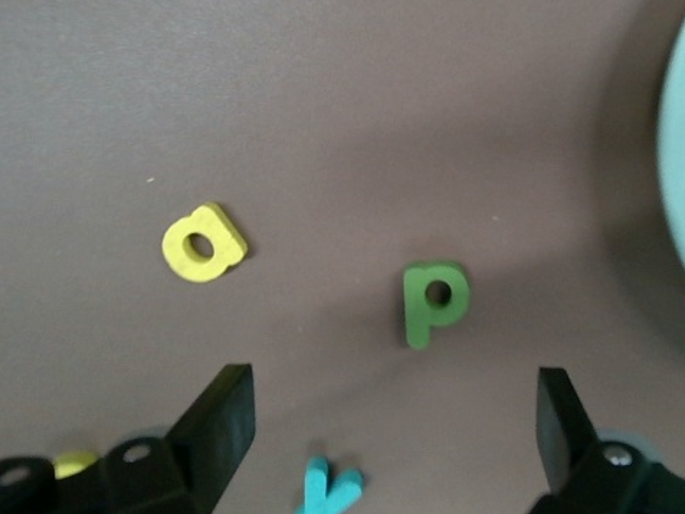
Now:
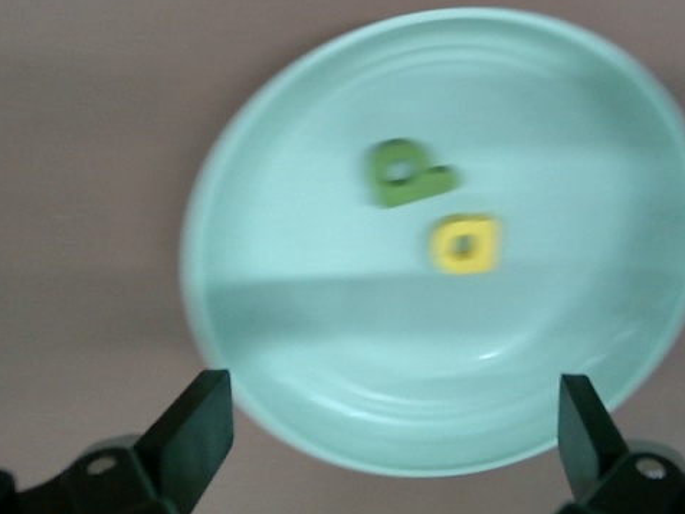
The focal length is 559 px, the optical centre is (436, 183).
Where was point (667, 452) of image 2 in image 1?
on the gripper
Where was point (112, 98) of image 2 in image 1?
[520, 81]
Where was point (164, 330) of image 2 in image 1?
[612, 310]
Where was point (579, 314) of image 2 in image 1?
out of view
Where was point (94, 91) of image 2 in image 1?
[503, 80]
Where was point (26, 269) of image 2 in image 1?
[475, 285]
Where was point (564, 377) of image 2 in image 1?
on the gripper
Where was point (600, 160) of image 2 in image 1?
out of view
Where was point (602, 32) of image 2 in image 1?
out of view
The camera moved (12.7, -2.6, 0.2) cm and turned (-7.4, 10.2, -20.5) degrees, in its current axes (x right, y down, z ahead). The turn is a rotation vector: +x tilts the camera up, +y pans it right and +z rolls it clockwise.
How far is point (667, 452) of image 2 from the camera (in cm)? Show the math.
Match in image 1: it moves with the camera, so can't triangulate
Estimated depth ≈ 10.6 cm
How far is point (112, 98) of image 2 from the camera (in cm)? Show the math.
Match in image 1: (520, 81)
Lens distortion: small
Without the rotation = (520, 81) rotated by (7.4, -10.2, 20.5) degrees = (466, 27)
Disparity in x = 466 - 112 = 354 px
Pixels from centre = 466 - 436 = 30 px
Depth = (focal length · move right - pixels from centre · move ahead) / disparity = (559 · 12.7 - 30 · 0.2) / 354 = (7099.3 - 6) / 354 = 7093.3 / 354 = 20.0 cm
